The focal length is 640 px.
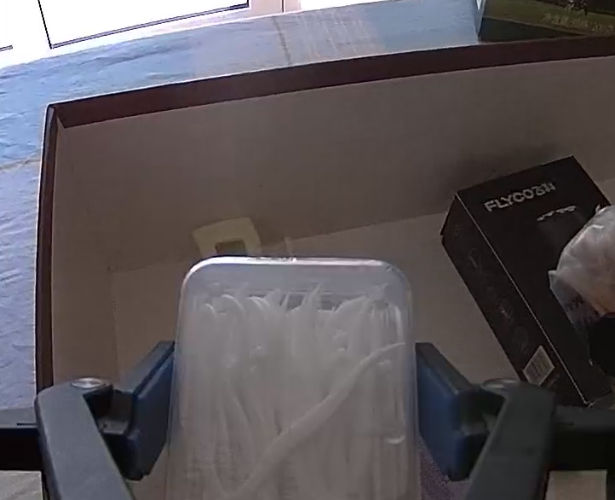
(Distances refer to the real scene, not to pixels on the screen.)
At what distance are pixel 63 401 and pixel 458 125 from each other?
0.812 ft

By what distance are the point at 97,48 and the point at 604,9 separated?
0.39 m

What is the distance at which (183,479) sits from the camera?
0.12 metres

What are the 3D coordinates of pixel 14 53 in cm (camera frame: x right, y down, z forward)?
(-75.5, -49.4, 145.1)

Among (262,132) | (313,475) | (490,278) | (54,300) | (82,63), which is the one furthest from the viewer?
(82,63)

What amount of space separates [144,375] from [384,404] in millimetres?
50

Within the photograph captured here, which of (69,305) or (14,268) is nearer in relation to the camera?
(69,305)

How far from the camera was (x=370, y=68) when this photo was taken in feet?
0.87

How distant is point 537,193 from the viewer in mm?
311

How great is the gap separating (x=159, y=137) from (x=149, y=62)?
20.7 cm

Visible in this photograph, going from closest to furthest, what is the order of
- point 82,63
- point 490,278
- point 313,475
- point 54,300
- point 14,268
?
point 313,475
point 54,300
point 490,278
point 14,268
point 82,63

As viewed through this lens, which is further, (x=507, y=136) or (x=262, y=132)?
(x=507, y=136)

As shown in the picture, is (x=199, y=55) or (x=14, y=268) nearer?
(x=14, y=268)

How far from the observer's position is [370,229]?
348 millimetres

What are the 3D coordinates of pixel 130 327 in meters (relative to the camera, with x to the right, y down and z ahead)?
(-0.088, 0.039, 0.309)

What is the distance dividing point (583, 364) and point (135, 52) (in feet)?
1.22

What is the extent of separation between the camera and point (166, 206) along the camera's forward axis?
0.30 m

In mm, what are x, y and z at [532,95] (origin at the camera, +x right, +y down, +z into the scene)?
(112, -75, 296)

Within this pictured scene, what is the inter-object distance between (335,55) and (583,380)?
29.9cm

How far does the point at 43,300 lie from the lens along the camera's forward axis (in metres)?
0.19

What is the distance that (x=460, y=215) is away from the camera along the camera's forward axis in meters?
0.31

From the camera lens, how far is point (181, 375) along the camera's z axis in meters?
0.14

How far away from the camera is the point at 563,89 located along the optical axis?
0.30m
